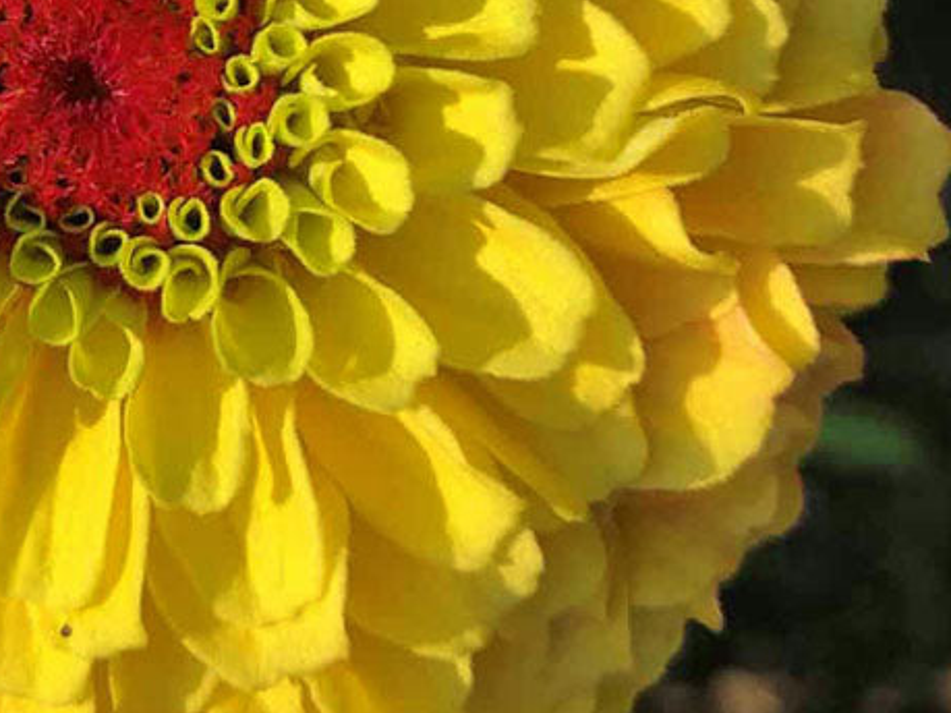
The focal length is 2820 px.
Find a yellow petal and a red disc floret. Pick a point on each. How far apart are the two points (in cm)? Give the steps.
Yellow petal: at (46, 490), depth ~ 15.8 cm
Red disc floret: at (83, 81), depth ~ 16.2 cm
Offset across the image ~ 2.3 cm
Depth offset = 16.2 - 15.8 = 0.4 cm
Distance = sqrt(offset across the image**2 + depth offset**2) = sqrt(2.3**2 + 0.4**2) = 2.3 cm
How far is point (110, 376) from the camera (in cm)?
15.8
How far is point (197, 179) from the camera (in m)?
0.162
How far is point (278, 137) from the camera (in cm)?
16.0
